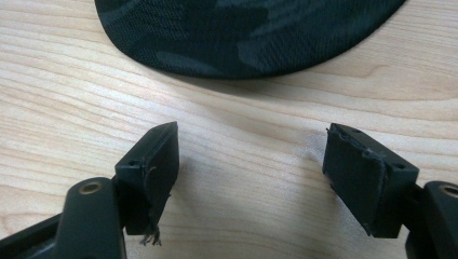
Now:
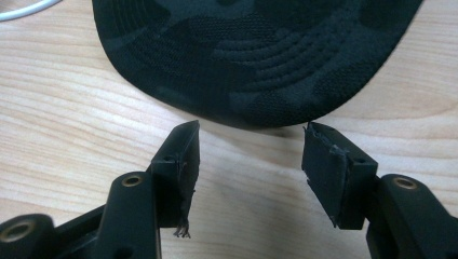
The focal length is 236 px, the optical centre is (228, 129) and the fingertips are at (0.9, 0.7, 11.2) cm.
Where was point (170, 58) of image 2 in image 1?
[170, 20]
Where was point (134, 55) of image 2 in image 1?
[132, 25]
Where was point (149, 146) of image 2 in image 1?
[152, 124]
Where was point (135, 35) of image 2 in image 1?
[133, 3]
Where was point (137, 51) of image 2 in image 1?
[136, 19]
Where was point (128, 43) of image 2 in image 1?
[126, 14]
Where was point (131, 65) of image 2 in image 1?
[128, 36]
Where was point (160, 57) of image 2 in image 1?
[160, 21]
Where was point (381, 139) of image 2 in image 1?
[404, 121]
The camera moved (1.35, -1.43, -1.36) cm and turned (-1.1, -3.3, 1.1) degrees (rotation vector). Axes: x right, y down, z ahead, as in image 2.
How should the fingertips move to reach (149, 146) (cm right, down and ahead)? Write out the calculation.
Match in image 1: (152, 124)
Lens distortion: small
Without the rotation = (152, 124) rotated by (1.1, 3.3, -1.1) degrees = (167, 121)
Shift in y = 121 - 146 = -25 px
Pixels from centre = 121 - 129 = -8 px
Depth = (focal length * move down - pixels from centre * move ahead) / shift = (236 * (-1.43) - (-8) * (-1.36)) / (-25) = (-337.48 - 10.88) / (-25) = -348.36 / (-25) = 13.9 cm
Right of the camera = (x - centre x) * depth / focal length = (149 - 228) * 13.9 / 236 = -4.7 cm
Down from the camera = (y - centre y) * depth / focal length = (146 - 129) * 13.9 / 236 = 1.0 cm
From the fingertips = (right, down, depth) - fingertips = (-4.7, 1.0, 13.9) - (0.9, 0.7, 11.2) = (-5.6, 0.3, 2.7) cm
Between the fingers? no
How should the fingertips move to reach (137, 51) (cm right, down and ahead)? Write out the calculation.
Match in image 1: (136, 19)
Lens distortion: small
Without the rotation = (136, 19) rotated by (1.1, 3.3, -1.1) degrees = (148, 17)
Shift in y = 17 - 51 = -34 px
Pixels from centre = 17 - 129 = -112 px
Depth = (focal length * move down - pixels from centre * move ahead) / shift = (236 * (-1.43) - (-112) * (-1.36)) / (-34) = (-337.48 - 152.32) / (-34) = -489.8 / (-34) = 14.4 cm
Right of the camera = (x - centre x) * depth / focal length = (137 - 228) * 14.4 / 236 = -5.6 cm
Down from the camera = (y - centre y) * depth / focal length = (51 - 129) * 14.4 / 236 = -4.8 cm
From the fingertips = (right, down, depth) - fingertips = (-5.6, -4.8, 14.4) - (0.9, 0.7, 11.2) = (-6.5, -5.5, 3.2) cm
Between the fingers? no
